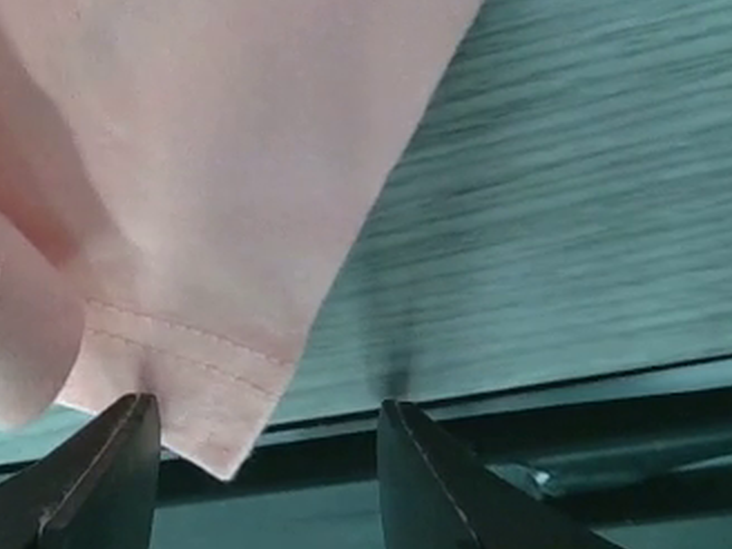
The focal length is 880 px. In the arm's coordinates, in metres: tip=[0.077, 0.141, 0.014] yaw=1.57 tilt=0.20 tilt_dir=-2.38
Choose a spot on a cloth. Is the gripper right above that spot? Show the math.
Cloth: pixel (32, 79)
Going straight down, the gripper lands at: (264, 410)
Offset right in the picture ~ -0.032 m
Offset up in the picture ~ 0.058 m
Picture right, in the arm's axes = (cos(yaw), sin(yaw)) = (cos(1.57), sin(1.57)) = (0.001, 1.000)
Picture up, in the arm's axes = (-sin(yaw), cos(yaw)) = (-1.000, 0.001)
Move = offset right * picture right + offset up * picture up = -0.032 * (0.001, 1.000) + 0.058 * (-1.000, 0.001) = (-0.058, -0.032) m
Goal = tip + move = (0.077, 0.141) + (-0.058, -0.032) = (0.019, 0.109) m
Distance to move = sqrt((-0.058)**2 + (-0.032)**2) = 0.066 m
Lined up (within 0.02 m)? 0.066 >= 0.02, so no
